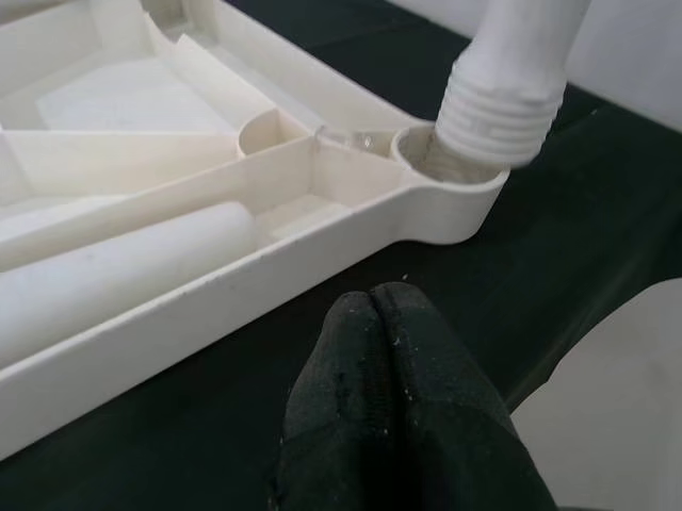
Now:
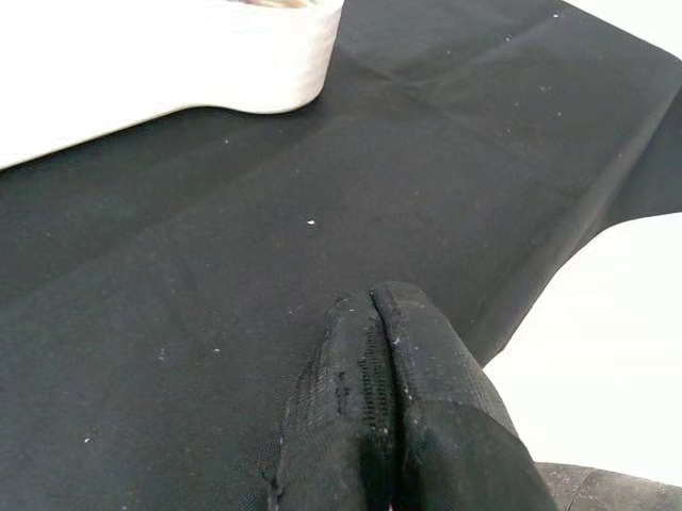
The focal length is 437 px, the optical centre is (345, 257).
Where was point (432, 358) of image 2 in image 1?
on the gripper
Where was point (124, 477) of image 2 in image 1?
out of view
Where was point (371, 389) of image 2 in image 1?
on the gripper
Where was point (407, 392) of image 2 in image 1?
on the gripper
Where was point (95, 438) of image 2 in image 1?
out of view
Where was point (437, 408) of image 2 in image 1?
on the gripper
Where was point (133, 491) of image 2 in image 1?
out of view
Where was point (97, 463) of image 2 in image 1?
out of view
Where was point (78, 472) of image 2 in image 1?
out of view
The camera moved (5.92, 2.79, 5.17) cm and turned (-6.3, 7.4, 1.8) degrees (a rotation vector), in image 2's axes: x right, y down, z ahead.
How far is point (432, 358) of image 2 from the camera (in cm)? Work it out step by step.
In image 1: it moves with the camera, so can't triangulate
Estimated depth ≈ 6.5 cm
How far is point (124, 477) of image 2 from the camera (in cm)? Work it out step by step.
In image 1: out of view, so can't triangulate
Estimated depth ≈ 10.9 cm
